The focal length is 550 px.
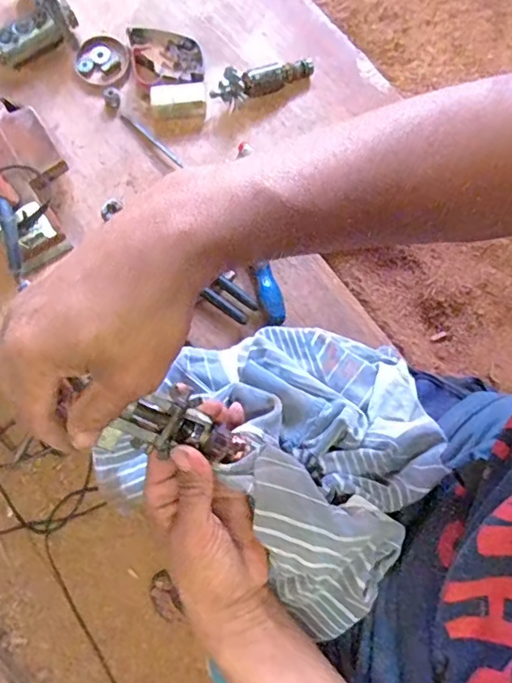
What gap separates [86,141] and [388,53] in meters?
0.448

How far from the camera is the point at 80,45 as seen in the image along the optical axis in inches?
29.32

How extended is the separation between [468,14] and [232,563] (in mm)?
859

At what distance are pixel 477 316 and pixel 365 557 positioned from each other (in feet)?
1.583

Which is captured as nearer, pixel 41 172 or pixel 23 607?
pixel 41 172

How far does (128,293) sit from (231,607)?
9.35 inches

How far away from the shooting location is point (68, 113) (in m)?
0.700

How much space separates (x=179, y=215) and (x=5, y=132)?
18.52 inches

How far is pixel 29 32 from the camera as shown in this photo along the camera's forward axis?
27.31 inches

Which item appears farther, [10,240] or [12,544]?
[12,544]

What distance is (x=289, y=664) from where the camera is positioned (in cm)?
36.2

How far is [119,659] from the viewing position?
1.180 metres

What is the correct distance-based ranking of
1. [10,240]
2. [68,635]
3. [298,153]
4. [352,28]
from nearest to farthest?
[10,240]
[298,153]
[352,28]
[68,635]

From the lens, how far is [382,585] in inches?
16.75

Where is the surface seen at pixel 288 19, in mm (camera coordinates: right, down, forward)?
(46, -446, 758)

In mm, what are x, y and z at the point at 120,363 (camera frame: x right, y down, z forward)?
(-66, 11, 268)

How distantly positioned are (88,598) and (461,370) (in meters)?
0.960

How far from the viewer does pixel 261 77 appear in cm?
69.9

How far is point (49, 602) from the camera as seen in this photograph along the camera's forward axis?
3.957 feet

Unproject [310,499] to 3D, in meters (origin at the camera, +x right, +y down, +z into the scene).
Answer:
(0.038, 0.110, 0.380)

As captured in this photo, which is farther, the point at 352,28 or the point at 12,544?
the point at 12,544

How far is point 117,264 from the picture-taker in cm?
24.5

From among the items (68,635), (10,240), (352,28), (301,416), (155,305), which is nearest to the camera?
(155,305)
